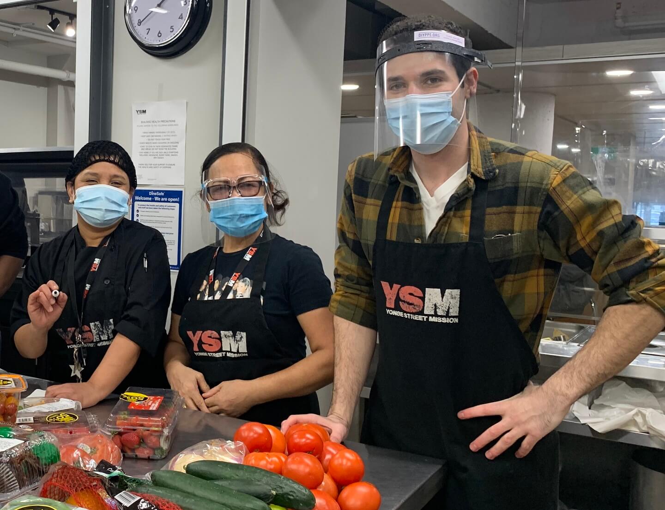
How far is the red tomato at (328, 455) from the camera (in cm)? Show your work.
Opposite edges: (344, 444), (324, 470)
True size: about 6.5 cm
Size in pixels = sqrt((344 - 324)^2 + (470 - 444)^2) = 33 px
Focal length: about 650 px
Distance from the camera = focal length * true size / size in pixels = 650 * 6.5 / 33 = 128.0 cm
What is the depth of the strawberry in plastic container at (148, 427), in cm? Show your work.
Opposite edges: (105, 423), (176, 423)
True size: about 15.9 cm
Size in pixels = 176 - 105 = 71 px
Distance from the camera = focal length * true size / size in pixels = 650 * 15.9 / 71 = 145.6 cm
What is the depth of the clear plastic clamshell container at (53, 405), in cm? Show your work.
Opposite edges: (18, 410), (80, 403)
True size: about 15.6 cm
Size in pixels = sqrt((80 - 18)^2 + (410 - 403)^2) = 62 px
Distance from the camera = focal length * true size / size in pixels = 650 * 15.6 / 62 = 163.5 cm
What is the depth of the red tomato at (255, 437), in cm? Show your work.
Opposite edges: (233, 437), (272, 437)
True size: about 8.0 cm
Size in pixels = 272 - 233 = 39 px
Distance from the camera = focal length * true size / size in pixels = 650 * 8.0 / 39 = 133.3 cm
